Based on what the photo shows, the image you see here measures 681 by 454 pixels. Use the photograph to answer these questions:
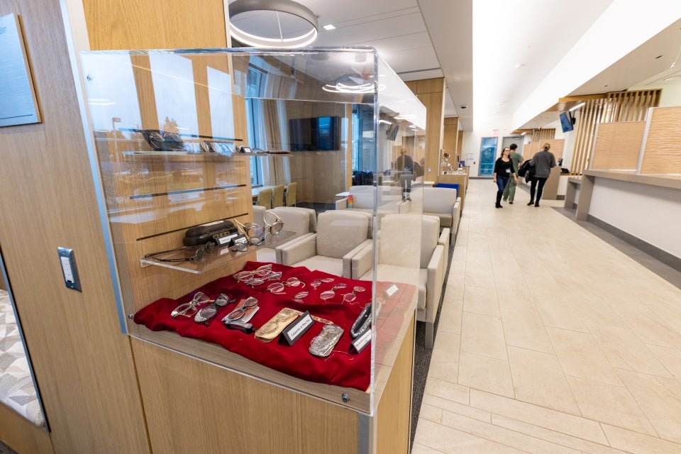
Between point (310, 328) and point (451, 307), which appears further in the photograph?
point (451, 307)

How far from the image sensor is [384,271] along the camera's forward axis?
80 centimetres

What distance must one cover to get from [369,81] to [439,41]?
15.3 ft

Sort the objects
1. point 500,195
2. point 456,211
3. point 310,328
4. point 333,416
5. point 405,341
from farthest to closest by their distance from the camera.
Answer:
point 500,195 → point 456,211 → point 405,341 → point 310,328 → point 333,416

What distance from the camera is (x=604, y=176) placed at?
5.33 meters

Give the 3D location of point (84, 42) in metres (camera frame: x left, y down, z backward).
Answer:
(0.69, -0.50, -0.80)

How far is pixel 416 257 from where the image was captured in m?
1.46

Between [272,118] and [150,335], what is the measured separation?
1.00 m

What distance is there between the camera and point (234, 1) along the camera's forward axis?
2.60m

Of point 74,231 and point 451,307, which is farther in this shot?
point 451,307

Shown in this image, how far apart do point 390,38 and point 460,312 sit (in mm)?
4046

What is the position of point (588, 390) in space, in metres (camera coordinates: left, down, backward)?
(-1.55, 1.02, -1.85)

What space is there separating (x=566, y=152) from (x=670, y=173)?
7.48 metres

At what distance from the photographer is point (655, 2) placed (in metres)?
4.06

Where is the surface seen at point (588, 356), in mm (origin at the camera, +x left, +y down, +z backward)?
(-1804, 942, -2158)

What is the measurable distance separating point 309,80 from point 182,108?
47cm

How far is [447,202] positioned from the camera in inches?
182

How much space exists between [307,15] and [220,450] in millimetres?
3255

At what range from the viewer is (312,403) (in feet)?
2.35

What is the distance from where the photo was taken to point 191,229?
1.10 meters

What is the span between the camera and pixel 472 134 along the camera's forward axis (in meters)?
17.4

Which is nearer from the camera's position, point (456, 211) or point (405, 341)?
point (405, 341)

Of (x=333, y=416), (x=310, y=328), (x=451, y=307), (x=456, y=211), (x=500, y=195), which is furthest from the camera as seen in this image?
(x=500, y=195)
